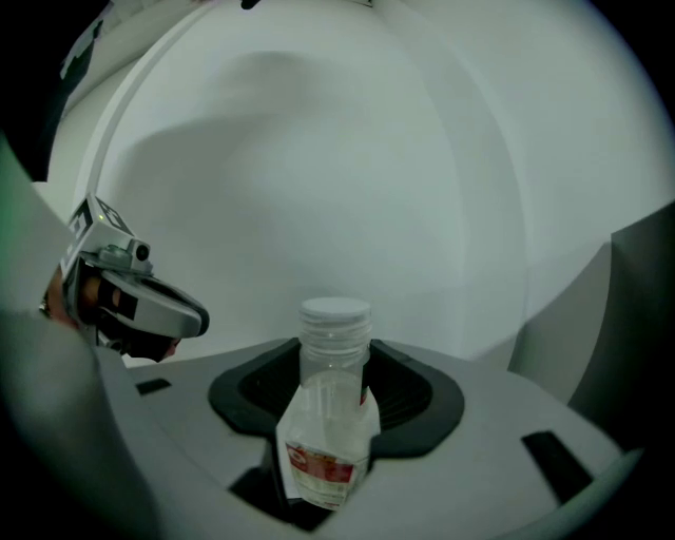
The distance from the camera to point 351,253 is 0.270 m.
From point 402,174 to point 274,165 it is 0.247 m.
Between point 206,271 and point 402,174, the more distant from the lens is point 402,174.
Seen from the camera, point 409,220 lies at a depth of 0.296 m.
